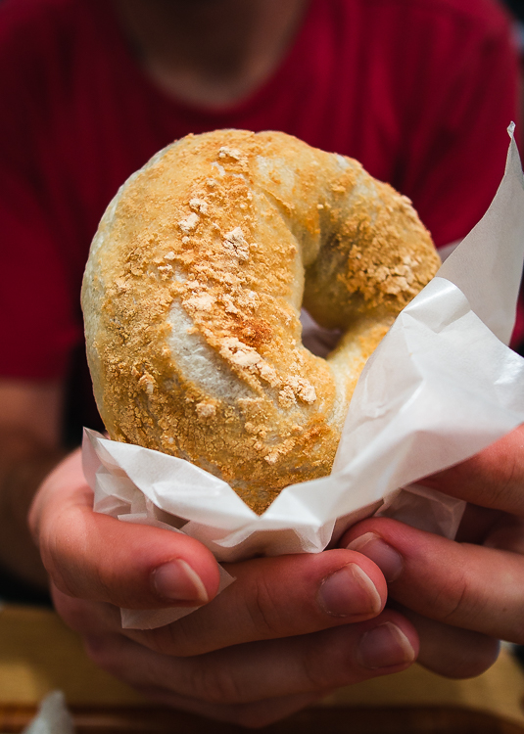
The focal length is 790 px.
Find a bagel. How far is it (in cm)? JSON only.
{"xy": [244, 300], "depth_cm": 21.8}
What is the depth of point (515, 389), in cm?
22.0
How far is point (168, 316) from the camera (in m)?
0.214
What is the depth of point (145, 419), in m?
0.218
